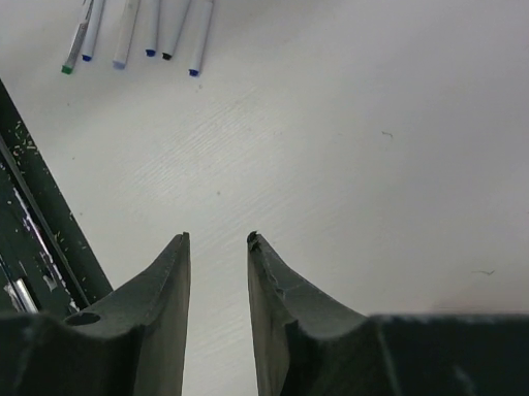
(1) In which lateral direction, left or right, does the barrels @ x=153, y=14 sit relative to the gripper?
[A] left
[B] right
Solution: [A] left
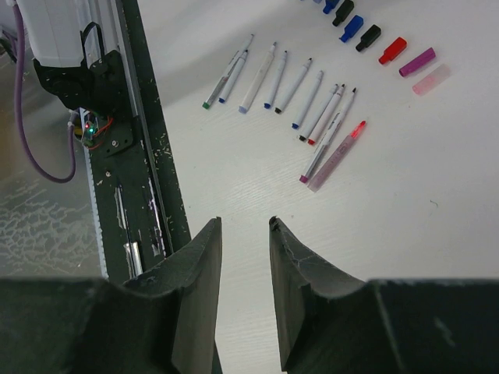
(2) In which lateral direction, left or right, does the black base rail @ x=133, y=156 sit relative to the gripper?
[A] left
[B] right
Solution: [A] left
